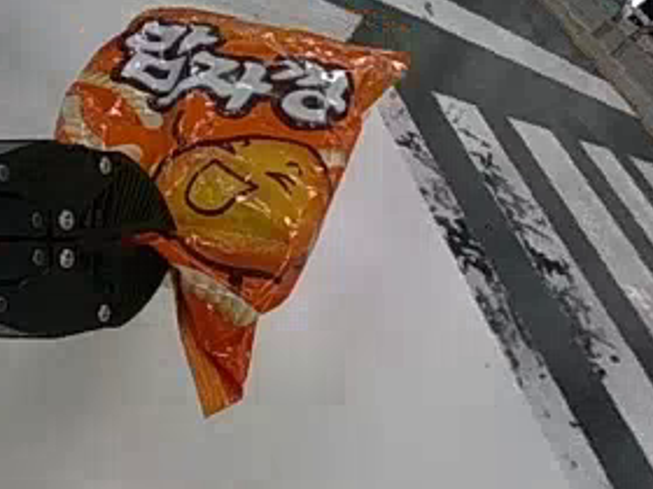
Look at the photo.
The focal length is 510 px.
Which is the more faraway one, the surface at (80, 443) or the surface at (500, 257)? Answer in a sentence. Checking the surface at (80, 443) against the surface at (500, 257), the farther from the camera turns out to be the surface at (500, 257).
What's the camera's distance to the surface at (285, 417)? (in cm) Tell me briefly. The surface at (285, 417) sits 32.2 centimetres from the camera.
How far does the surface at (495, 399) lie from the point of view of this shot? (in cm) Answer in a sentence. In this image, the depth of the surface at (495, 399) is roughly 43.7 centimetres.
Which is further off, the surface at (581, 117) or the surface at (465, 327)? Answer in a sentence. Measured from the camera, the farther of the surface at (581, 117) and the surface at (465, 327) is the surface at (581, 117).
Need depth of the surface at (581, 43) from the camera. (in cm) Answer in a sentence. The camera sees the surface at (581, 43) at a depth of 607.8 centimetres.
